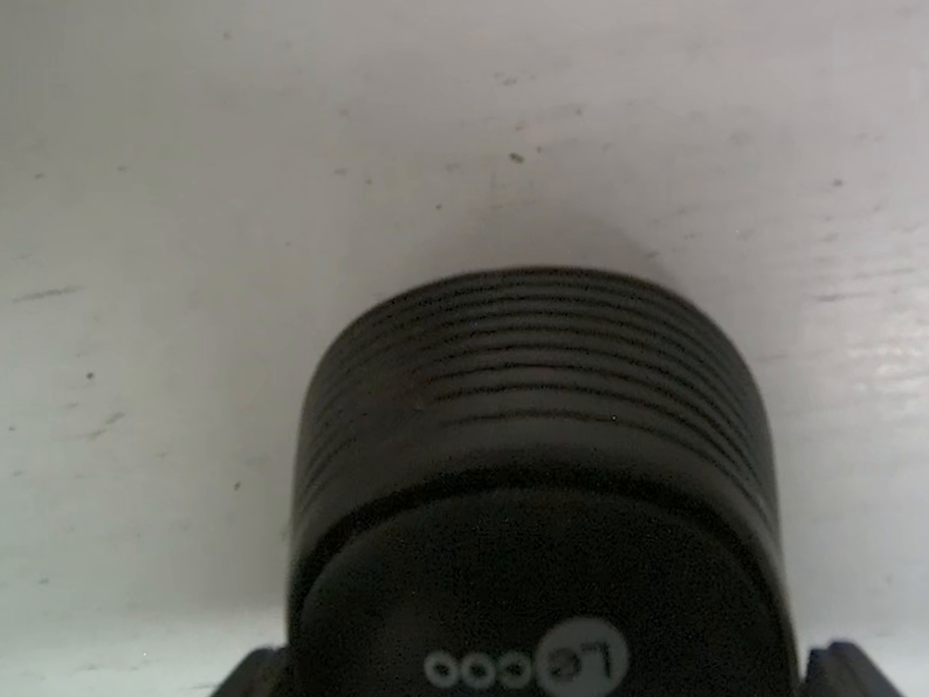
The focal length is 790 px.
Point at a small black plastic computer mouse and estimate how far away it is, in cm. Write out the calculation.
Location: (544, 651)
Opposite edges: (289, 608), (786, 608)
Apparent size = 786 - 289 = 497 px
Physical size ≈ 5.2 cm
Depth = focal length · physical size / apparent size = 790 · 5.2 / 497 = 8.3 cm
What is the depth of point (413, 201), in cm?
9.8
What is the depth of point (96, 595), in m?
0.117
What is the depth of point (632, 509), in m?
0.076
